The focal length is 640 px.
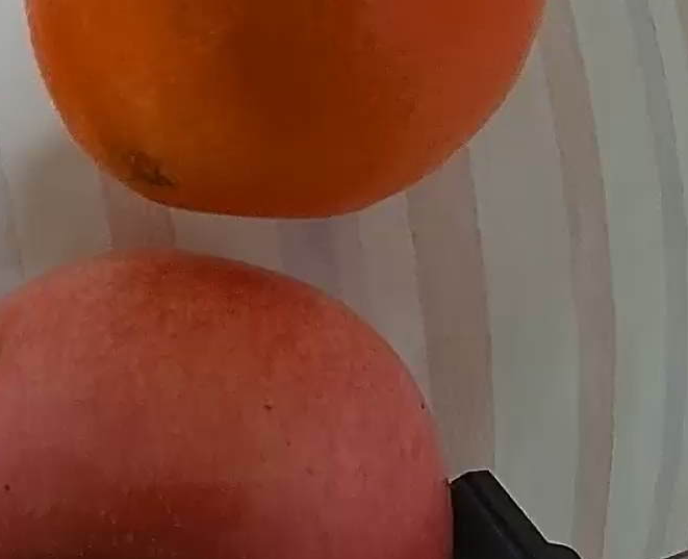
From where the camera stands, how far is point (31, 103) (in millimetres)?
116

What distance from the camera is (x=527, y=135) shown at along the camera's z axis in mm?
130

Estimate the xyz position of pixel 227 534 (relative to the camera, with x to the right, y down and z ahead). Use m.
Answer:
(-0.013, 0.030, 0.072)

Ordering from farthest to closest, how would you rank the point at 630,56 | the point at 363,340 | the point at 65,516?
1. the point at 630,56
2. the point at 363,340
3. the point at 65,516

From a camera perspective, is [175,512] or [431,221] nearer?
[175,512]

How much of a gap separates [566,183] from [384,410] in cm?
7.2

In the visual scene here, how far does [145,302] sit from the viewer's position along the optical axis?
0.08 metres

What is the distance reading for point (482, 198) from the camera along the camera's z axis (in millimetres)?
131

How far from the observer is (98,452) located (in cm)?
7.0

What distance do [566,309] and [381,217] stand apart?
0.155 ft

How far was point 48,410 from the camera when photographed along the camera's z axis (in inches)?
2.81

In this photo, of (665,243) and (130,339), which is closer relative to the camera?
(130,339)

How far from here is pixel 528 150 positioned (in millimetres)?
131

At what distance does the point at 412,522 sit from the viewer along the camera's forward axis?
88 mm

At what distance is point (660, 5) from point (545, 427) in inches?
3.95

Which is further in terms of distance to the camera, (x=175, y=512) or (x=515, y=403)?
(x=515, y=403)

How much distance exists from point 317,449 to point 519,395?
0.07 m

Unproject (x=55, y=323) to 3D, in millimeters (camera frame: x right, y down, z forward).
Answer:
(-38, 6, 78)

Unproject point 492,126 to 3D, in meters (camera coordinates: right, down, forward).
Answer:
(0.032, -0.031, 0.129)

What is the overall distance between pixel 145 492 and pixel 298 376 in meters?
0.03

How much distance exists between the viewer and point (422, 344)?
0.14 m

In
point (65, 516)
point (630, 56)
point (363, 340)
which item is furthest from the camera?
point (630, 56)
